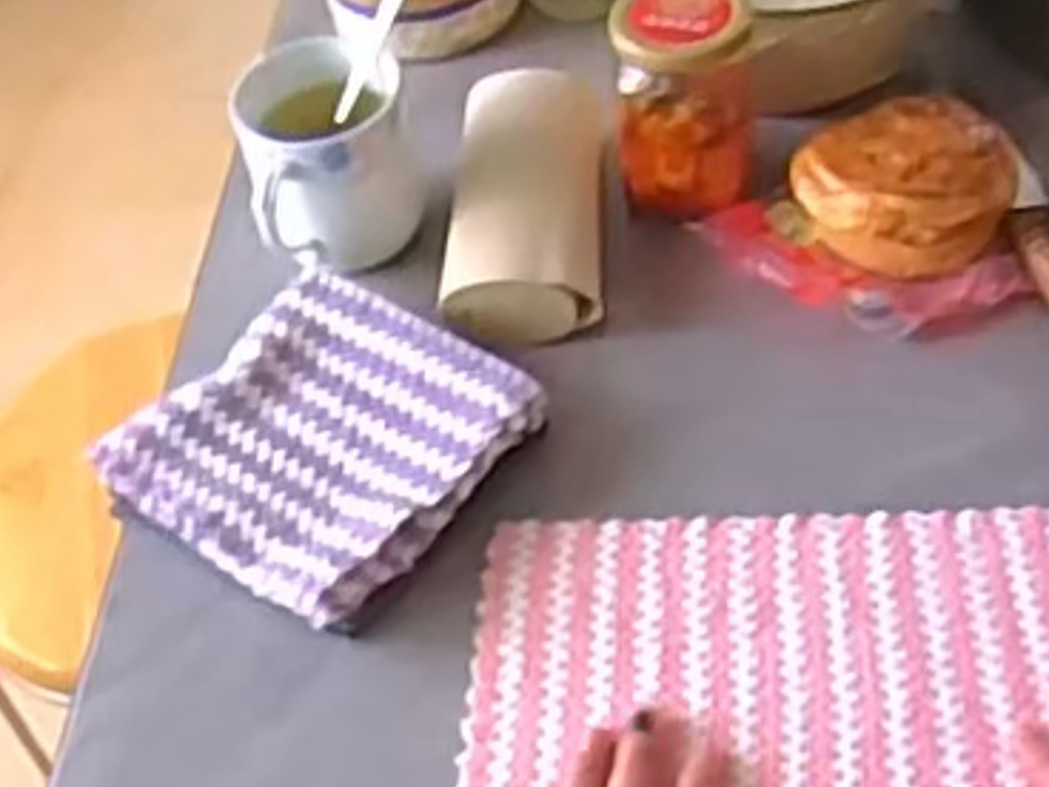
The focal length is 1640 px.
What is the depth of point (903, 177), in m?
0.731
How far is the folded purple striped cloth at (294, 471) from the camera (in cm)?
70.3
